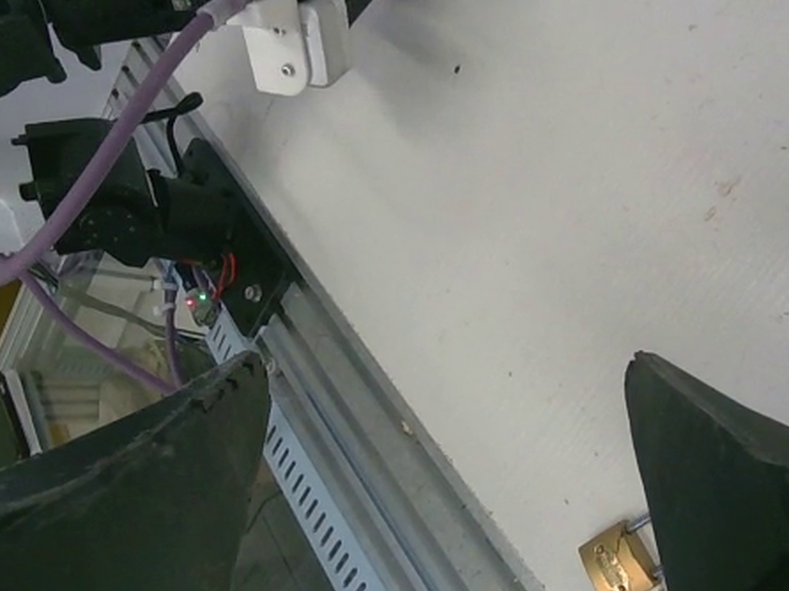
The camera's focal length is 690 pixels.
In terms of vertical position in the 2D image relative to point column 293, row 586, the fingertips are further up.
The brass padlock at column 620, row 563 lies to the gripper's right.
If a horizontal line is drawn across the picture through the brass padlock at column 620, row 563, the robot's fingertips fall above it.
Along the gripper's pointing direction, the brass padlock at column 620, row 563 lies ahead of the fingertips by 1.6 cm.
